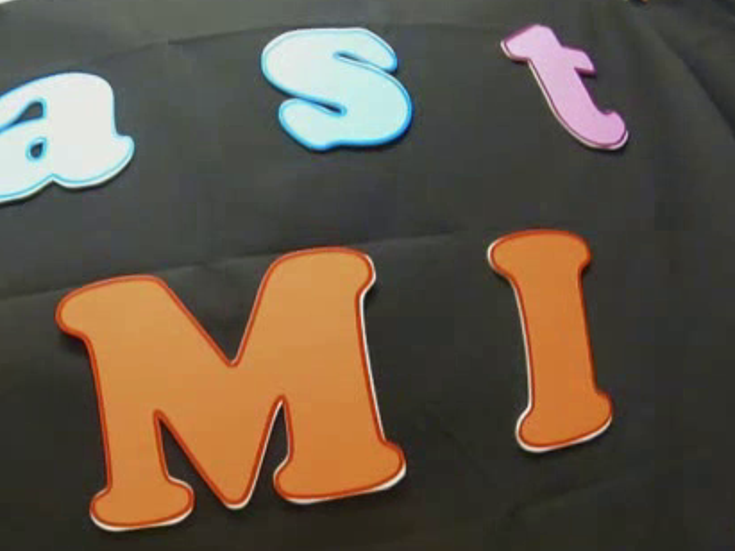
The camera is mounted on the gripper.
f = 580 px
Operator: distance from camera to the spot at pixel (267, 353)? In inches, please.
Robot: 26.4 in
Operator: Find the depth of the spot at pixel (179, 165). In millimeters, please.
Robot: 747 mm
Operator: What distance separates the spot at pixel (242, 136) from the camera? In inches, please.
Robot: 30.6 in
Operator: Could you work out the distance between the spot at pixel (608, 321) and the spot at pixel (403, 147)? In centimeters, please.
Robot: 41.0 cm
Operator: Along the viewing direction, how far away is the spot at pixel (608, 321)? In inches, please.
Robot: 32.4 in
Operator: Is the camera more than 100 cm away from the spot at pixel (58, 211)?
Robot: no
